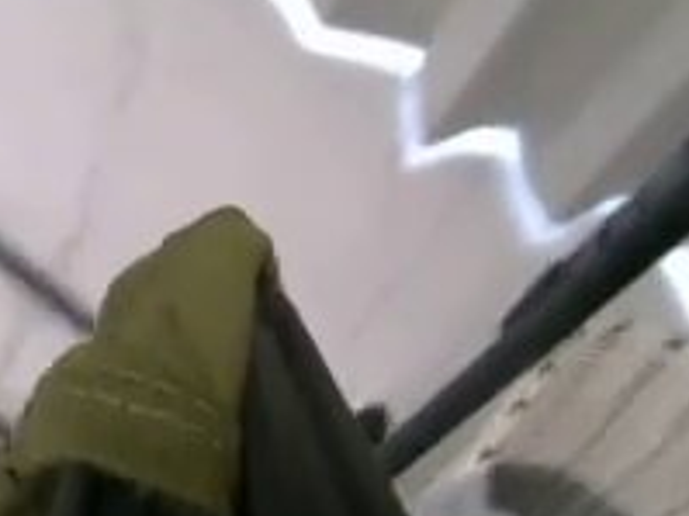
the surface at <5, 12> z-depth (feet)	4.2
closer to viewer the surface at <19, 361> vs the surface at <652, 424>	surface at <652, 424>
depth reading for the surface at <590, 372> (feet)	2.5
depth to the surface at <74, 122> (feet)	4.0
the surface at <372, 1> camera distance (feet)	4.6
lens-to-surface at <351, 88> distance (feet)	4.6
